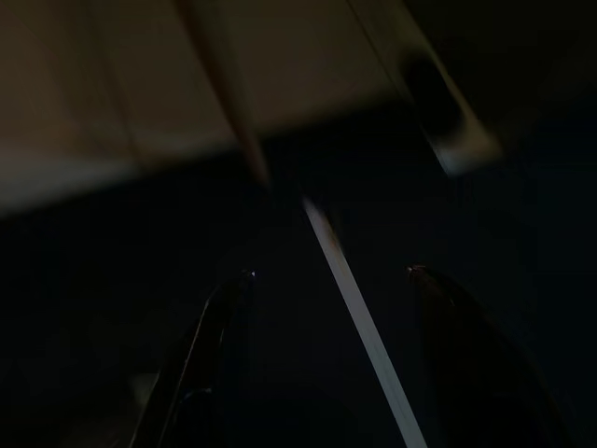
**Question:** From where the camera stands, is point (323, 313) or point (48, 50) closer?
**Answer:** point (323, 313)

**Question:** How far off is point (378, 378) from point (376, 425)? Report lengths in inches. Leave out the unit.
**Answer:** 2.8

**Question:** Point (297, 188) to point (323, 313), how far? Report lengths in inches. Leave out the unit.
**Answer:** 9.3

**Question:** Estimate depth: point (376, 425). Report lengths in inches. Leave out the unit.
**Answer:** 23.9

**Question:** If I'm looking through this camera, how far away is point (378, 378)? Report lengths in inches. Leave out the unit.
**Answer:** 24.7

**Question:** Need depth of point (297, 188) from the camera. Report lengths in inches. Leave out the unit.
**Answer:** 28.4

